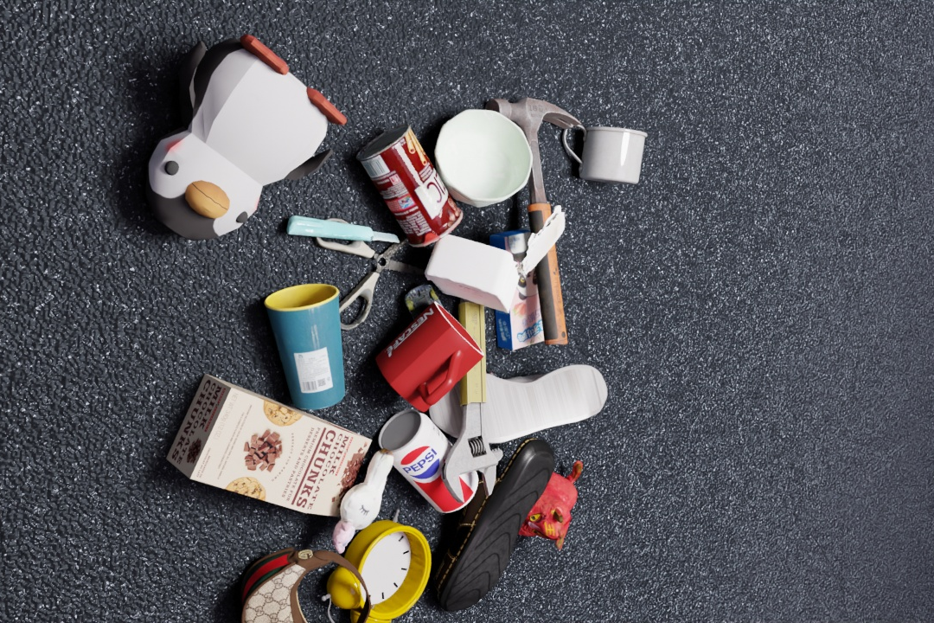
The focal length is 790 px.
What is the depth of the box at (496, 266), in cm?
93.3
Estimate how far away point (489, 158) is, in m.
0.917
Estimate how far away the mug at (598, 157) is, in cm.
108.1
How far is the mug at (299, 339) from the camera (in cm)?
85.3
